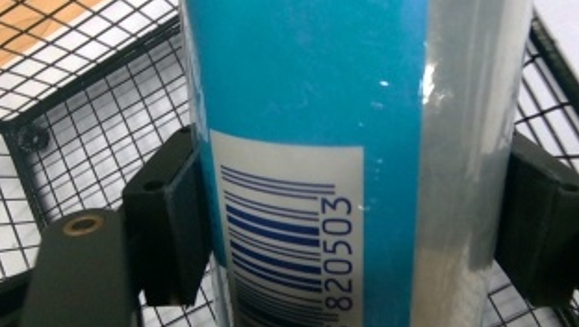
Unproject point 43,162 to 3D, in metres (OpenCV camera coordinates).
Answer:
(-0.129, -0.001, 0.221)

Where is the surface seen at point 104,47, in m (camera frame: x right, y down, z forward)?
(-0.093, -0.059, 0.210)

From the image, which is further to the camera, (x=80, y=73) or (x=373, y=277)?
(x=80, y=73)

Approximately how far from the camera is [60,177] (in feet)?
0.717

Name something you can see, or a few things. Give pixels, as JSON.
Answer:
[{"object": "can", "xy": [323, 149]}]

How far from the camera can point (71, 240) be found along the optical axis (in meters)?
0.069

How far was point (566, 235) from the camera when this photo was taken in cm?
7.3

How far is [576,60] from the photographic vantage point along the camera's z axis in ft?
0.544

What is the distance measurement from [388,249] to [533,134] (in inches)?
5.49

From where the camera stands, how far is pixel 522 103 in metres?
0.171

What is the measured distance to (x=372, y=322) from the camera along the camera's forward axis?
2.69 inches

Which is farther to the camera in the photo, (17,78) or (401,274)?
(17,78)

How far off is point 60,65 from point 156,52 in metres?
0.051

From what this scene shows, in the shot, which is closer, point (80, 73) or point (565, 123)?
point (565, 123)

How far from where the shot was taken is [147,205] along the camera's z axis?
75 mm

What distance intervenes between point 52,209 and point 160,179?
0.171 meters

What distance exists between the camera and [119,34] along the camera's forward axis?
8.14 inches

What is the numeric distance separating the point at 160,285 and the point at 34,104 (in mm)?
187
